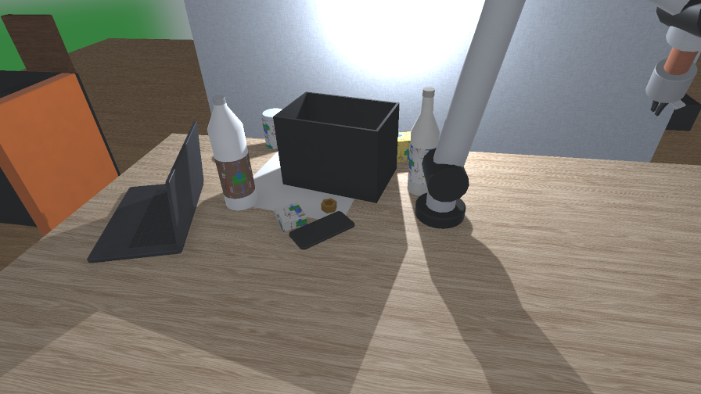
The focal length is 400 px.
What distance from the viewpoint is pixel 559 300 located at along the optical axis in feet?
2.686

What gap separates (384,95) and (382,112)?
48.6 cm

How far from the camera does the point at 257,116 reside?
1.788 metres

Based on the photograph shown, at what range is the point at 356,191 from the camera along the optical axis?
111.9 centimetres

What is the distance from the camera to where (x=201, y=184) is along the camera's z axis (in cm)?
118.9

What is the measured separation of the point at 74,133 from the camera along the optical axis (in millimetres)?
1824

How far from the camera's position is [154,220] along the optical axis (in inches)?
41.76

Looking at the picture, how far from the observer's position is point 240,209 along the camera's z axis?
43.45 inches

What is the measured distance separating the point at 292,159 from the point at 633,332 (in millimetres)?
882

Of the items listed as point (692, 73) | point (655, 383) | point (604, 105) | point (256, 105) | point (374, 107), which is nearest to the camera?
point (655, 383)

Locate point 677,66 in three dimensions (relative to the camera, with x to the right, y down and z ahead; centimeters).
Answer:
(62.7, -25.2, 76.3)

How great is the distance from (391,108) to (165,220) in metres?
0.696

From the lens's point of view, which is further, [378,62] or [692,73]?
[378,62]

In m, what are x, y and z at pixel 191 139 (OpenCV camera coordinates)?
(-0.421, -0.152, 1.051)

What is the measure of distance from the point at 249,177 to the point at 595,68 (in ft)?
4.168

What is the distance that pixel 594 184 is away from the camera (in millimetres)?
1162

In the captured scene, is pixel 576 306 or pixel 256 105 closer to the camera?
pixel 576 306
